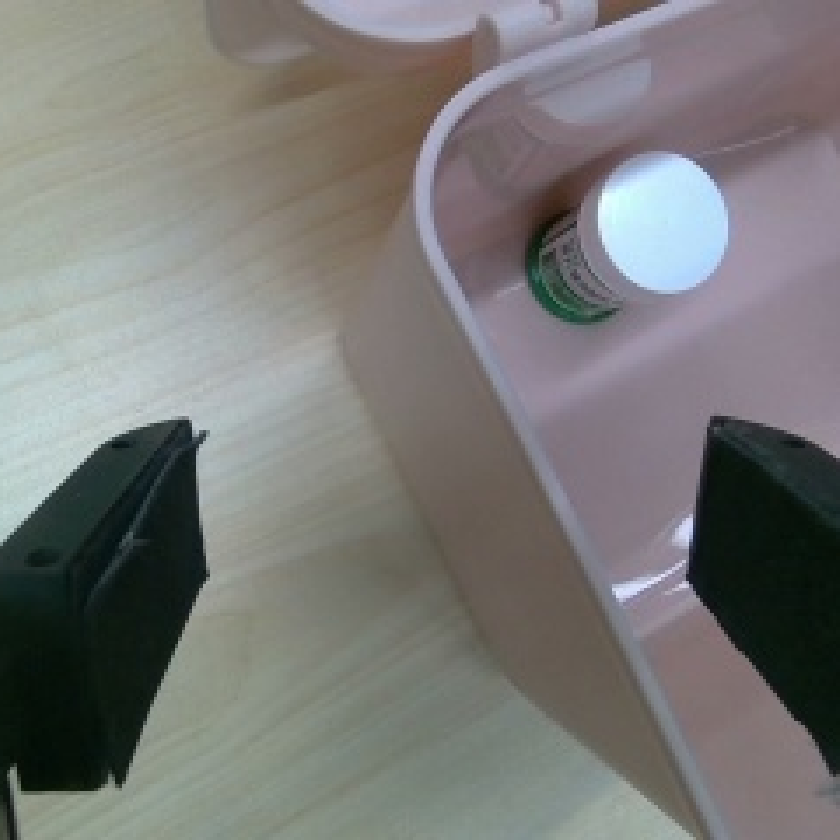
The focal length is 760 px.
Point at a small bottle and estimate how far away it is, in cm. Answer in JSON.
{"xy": [628, 250], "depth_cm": 20.6}
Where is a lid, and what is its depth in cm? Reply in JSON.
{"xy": [383, 36], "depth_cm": 12.9}
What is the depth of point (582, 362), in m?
0.260
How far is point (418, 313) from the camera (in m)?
0.142
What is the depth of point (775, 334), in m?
0.275
